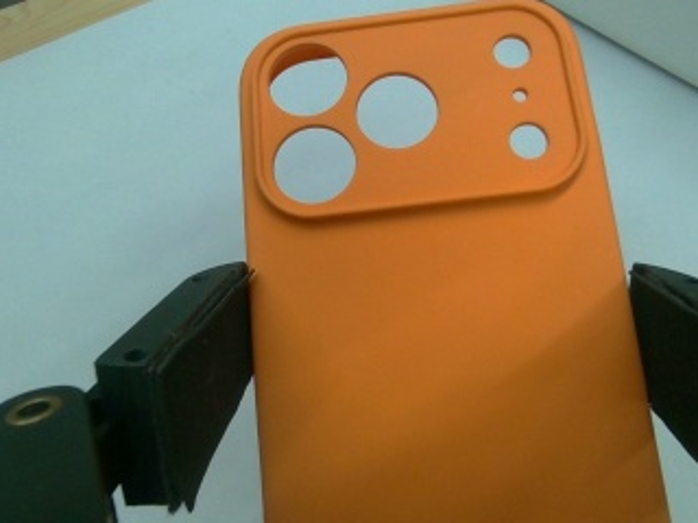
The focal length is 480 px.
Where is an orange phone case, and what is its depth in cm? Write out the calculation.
Pixel: (454, 408)
Opposite edges: (254, 284), (620, 257)
Span in pixels = sqrt((620 - 254)**2 + (284 - 257)**2) = 367 px
True span ~ 6.7 cm
Depth = focal length * true span / span in pixels = 480 * 6.7 / 367 = 8.8 cm
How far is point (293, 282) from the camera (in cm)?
8.7
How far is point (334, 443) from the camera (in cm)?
8.3
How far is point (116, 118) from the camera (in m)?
0.270
